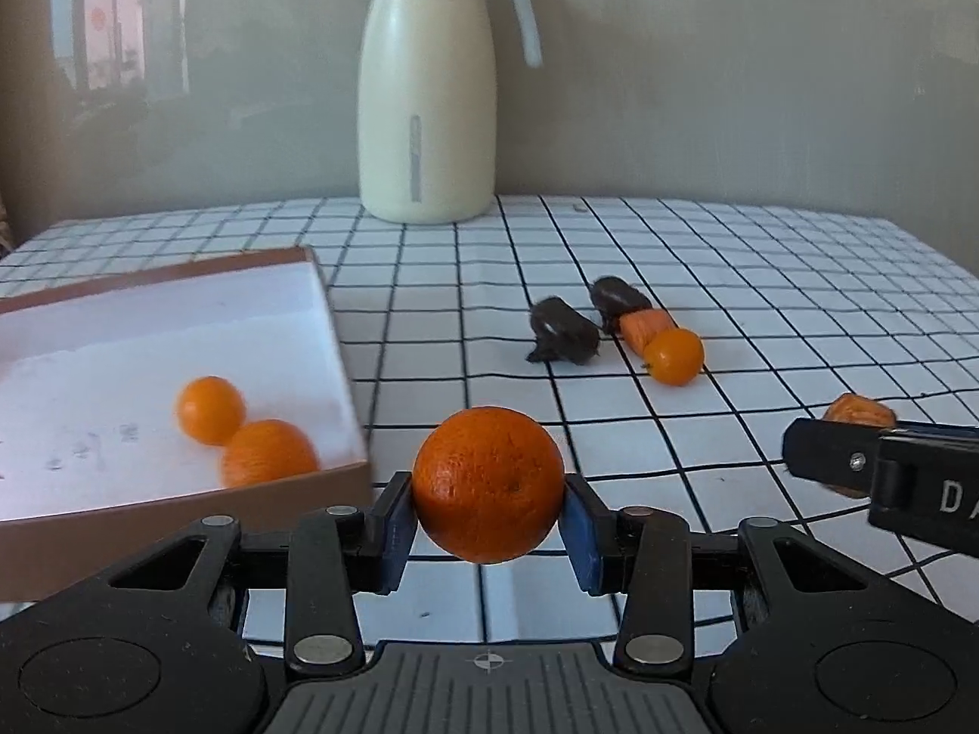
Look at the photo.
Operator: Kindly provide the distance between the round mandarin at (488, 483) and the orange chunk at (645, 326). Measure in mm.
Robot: About 211 mm.
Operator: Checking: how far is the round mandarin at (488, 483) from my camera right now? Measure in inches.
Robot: About 5.1 in.
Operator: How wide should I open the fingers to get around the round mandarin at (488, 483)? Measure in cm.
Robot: About 3.8 cm.
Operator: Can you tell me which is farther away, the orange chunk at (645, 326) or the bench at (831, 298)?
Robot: The bench.
